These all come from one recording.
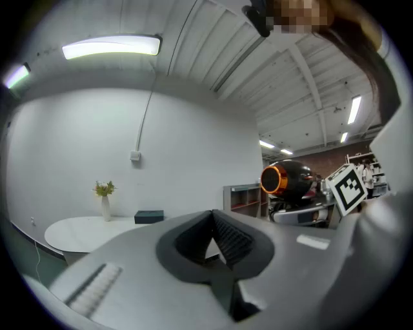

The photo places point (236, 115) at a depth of 1.5 meters.
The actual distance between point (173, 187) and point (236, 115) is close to 1.5 meters.
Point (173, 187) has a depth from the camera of 0.9 meters.
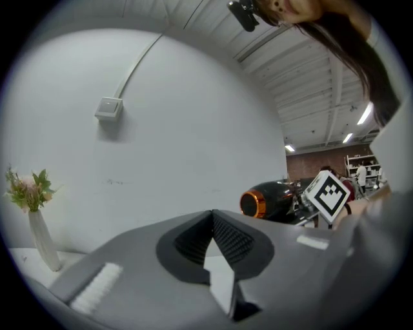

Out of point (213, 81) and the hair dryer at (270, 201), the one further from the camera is point (213, 81).
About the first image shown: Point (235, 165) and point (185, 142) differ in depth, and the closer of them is point (185, 142).
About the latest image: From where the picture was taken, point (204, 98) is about 0.5 meters away.
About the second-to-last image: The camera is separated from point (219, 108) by 1.4 meters.
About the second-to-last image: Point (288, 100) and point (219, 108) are 1.4 meters apart.
